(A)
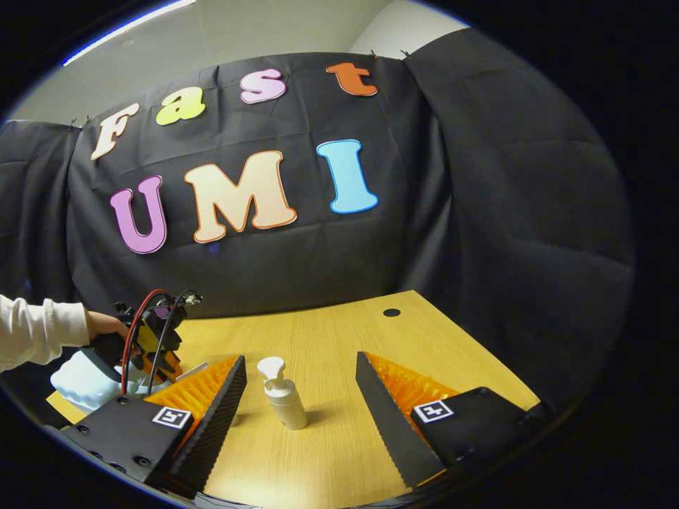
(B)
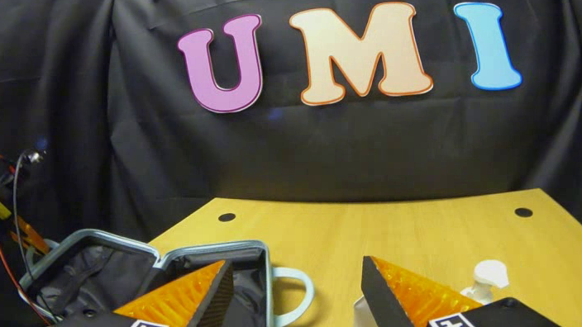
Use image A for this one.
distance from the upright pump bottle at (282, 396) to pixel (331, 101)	1032 millimeters
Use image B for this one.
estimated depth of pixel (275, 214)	819 millimeters
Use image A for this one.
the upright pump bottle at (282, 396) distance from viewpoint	248 millimeters
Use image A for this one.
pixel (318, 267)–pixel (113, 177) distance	1018 millimeters
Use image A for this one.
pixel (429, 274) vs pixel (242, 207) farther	pixel (429, 274)
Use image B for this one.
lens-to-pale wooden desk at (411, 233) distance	588 millimeters
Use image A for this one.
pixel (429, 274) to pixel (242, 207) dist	758 millimeters
